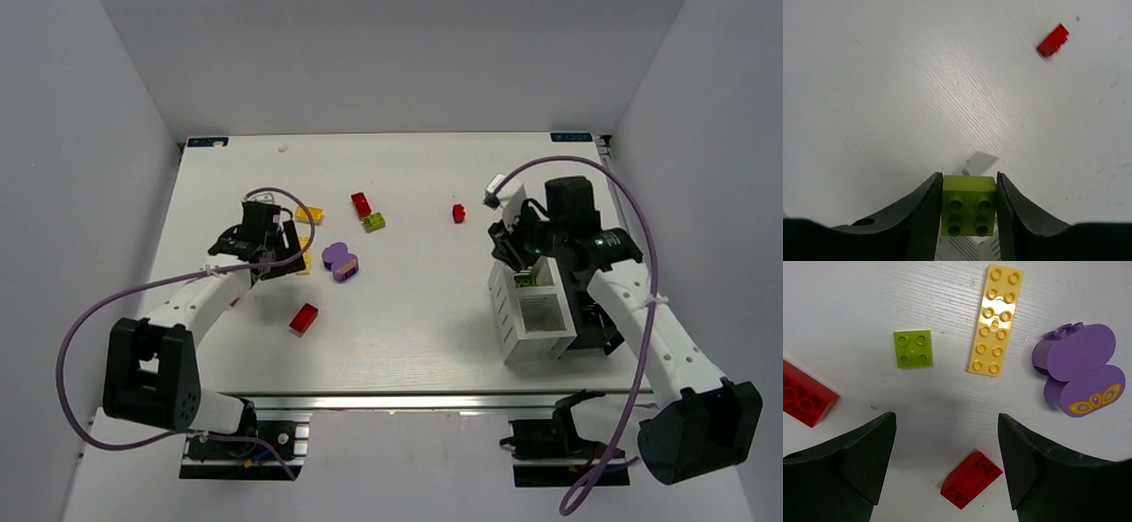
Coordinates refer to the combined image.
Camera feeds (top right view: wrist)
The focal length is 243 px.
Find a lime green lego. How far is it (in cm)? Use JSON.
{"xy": [969, 206], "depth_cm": 13.4}
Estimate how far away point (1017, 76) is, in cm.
34.3
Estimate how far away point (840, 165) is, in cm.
31.2
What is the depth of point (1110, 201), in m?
0.374
